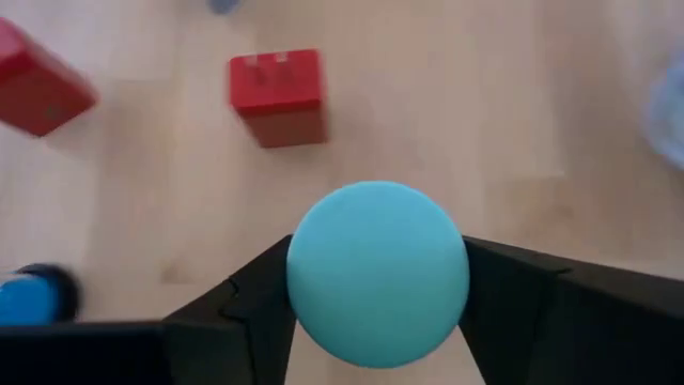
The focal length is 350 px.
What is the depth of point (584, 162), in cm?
20.3
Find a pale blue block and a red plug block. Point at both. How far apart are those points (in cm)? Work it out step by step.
Pale blue block: pixel (378, 274), depth ≈ 8.2 cm
Red plug block: pixel (276, 91), depth ≈ 16.1 cm
Difference in the image plane ≈ 7.7 cm
Depth difference = 16.1 − 8.2 = 7.9 cm
Distance = √(difference in the image plane² + depth difference²) = √(7.7² + 7.9²) = 11.0 cm
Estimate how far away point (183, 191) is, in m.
0.206
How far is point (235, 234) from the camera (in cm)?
19.9
